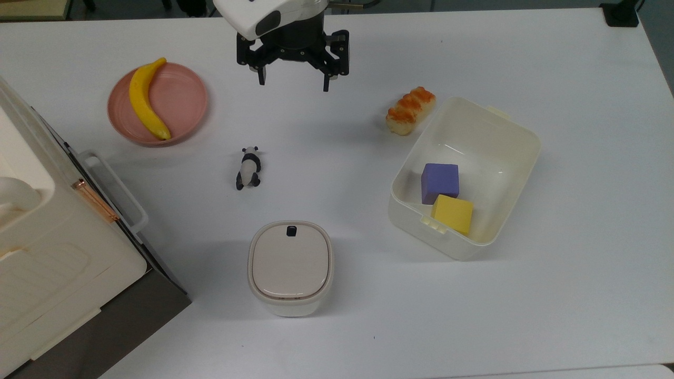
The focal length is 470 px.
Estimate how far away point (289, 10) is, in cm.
49.4
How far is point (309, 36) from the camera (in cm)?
55.5
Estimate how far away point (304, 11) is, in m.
0.506
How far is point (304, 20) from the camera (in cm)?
53.2
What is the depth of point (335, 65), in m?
0.642
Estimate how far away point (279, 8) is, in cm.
48.6
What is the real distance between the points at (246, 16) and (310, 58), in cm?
14.3
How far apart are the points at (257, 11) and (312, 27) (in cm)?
8.5
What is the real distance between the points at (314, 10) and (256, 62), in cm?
15.0
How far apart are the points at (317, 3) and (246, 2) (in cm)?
7.7
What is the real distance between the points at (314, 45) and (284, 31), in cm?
6.3
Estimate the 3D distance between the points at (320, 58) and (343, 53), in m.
0.039
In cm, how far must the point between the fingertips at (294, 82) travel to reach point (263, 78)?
4.5
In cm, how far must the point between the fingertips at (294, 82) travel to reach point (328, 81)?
5.4
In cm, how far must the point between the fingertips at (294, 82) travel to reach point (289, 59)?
6.5
